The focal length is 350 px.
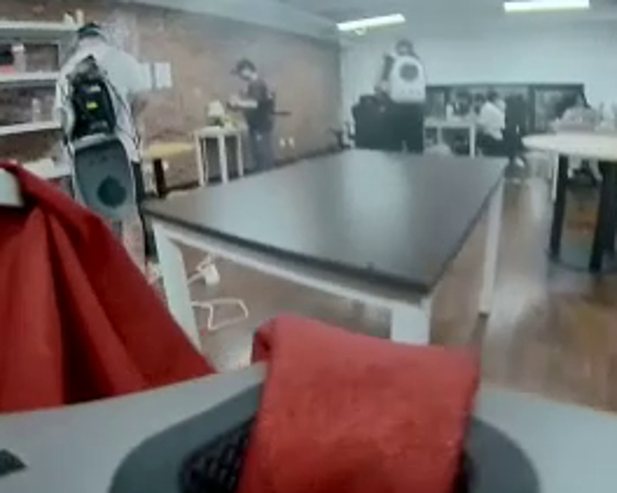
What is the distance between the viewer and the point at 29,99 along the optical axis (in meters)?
2.621

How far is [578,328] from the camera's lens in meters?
1.383

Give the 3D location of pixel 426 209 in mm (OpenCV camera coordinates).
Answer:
(291, -87, 837)

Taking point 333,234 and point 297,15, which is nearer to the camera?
point 333,234

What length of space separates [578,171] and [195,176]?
16.395ft

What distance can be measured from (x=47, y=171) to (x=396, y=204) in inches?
133.08

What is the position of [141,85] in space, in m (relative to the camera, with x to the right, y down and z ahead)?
(-1.002, -0.912, 1.834)

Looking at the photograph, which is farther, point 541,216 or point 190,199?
point 541,216

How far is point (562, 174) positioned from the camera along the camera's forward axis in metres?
1.996

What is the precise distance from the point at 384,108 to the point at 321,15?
12.422 ft

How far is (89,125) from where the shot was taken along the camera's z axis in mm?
1600

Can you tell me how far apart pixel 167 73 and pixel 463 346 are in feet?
13.980

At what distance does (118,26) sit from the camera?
10.506ft

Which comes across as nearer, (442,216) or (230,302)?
(442,216)

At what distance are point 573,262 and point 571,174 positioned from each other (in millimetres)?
2548

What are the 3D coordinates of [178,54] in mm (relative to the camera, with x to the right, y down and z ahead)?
(-1686, -2358, 3908)

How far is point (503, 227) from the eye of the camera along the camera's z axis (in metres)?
2.602

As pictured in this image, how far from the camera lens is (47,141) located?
294.1cm

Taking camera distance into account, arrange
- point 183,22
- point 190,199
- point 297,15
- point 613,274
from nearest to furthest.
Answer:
point 190,199 → point 613,274 → point 183,22 → point 297,15

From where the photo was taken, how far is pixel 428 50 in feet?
16.834

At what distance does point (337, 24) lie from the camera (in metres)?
5.311

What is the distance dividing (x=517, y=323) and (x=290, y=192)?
1.247 meters

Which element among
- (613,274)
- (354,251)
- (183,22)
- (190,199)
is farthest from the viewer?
(183,22)
